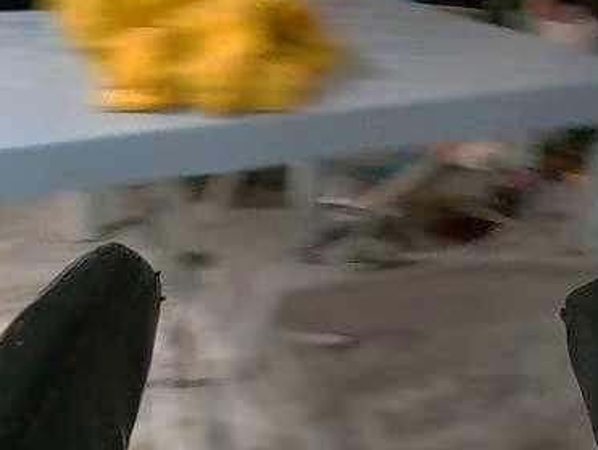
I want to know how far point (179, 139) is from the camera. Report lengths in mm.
494mm.
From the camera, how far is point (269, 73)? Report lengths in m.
0.502m.
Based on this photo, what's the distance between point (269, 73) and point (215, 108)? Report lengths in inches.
1.9in.
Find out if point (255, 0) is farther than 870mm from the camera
No.
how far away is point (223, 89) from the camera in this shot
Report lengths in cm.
49.1cm.
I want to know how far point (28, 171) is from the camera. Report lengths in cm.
47.5cm.
